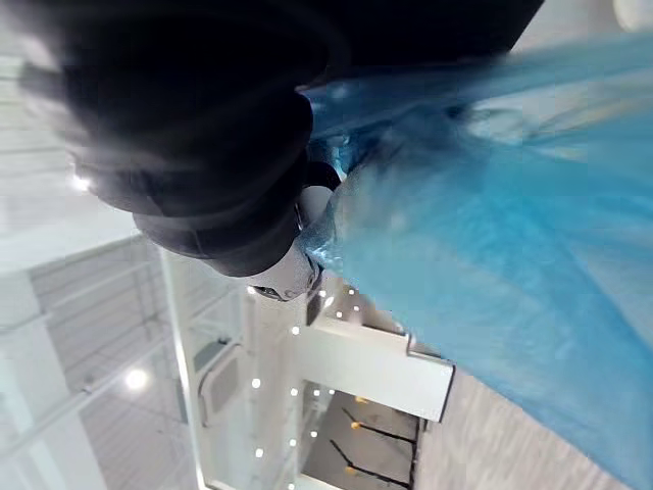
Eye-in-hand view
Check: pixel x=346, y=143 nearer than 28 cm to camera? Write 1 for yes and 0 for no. 1
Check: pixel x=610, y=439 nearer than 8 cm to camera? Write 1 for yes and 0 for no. 0
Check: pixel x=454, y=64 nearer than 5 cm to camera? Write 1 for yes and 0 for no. 0
